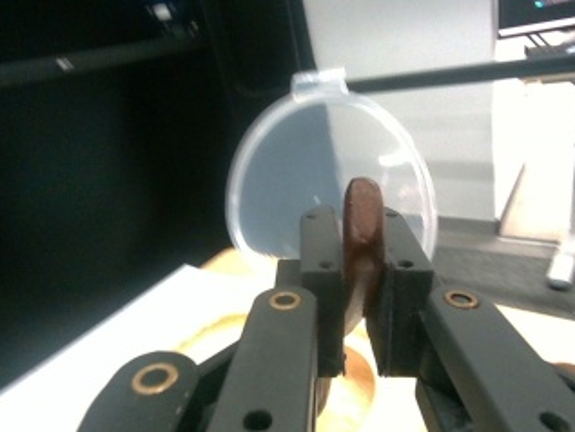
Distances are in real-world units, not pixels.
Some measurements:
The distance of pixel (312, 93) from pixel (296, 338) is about 22 centimetres.
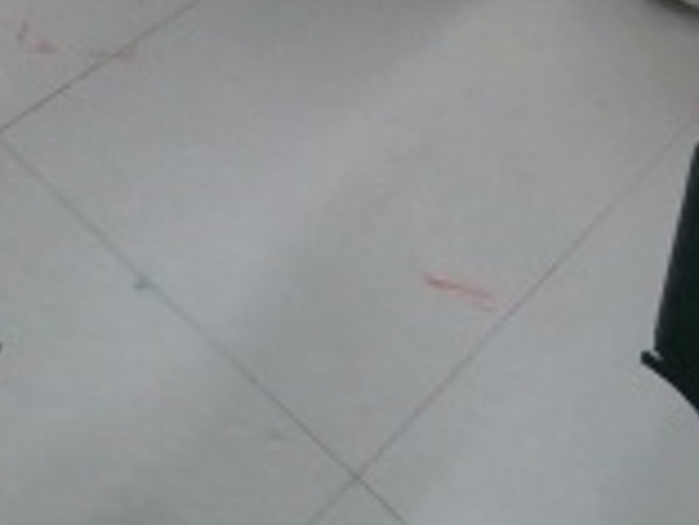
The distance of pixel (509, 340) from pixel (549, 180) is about 4 centimetres.
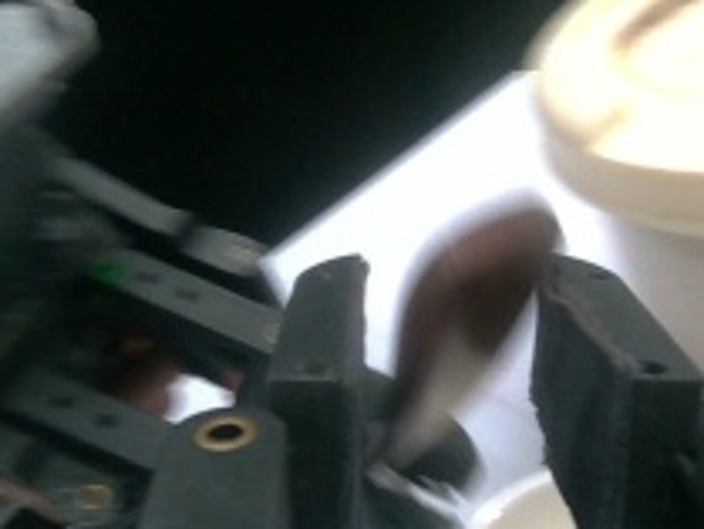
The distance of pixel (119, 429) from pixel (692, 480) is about 11 centimetres.
